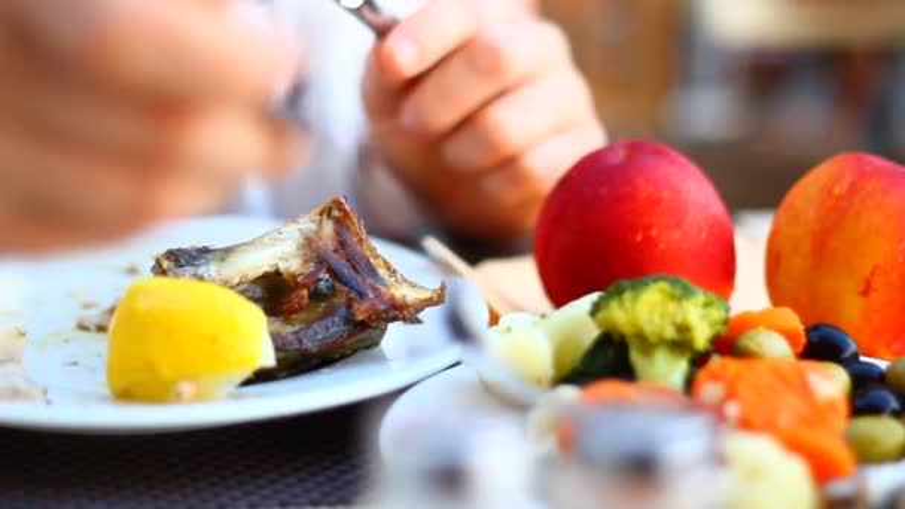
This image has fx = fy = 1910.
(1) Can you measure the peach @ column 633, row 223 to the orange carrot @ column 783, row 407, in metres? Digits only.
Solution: 0.217
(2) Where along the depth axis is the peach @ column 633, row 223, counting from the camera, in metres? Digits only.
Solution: 0.734
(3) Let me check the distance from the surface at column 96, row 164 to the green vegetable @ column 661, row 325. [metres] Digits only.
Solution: 0.204
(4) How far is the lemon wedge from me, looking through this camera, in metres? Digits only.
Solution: 0.583
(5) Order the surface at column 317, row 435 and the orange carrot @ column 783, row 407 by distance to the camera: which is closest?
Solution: orange carrot @ column 783, row 407
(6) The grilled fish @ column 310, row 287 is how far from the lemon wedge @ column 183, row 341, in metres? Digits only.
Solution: 0.071
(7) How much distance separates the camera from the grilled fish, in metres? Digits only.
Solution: 0.644
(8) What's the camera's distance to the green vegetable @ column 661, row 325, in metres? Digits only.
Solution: 0.585
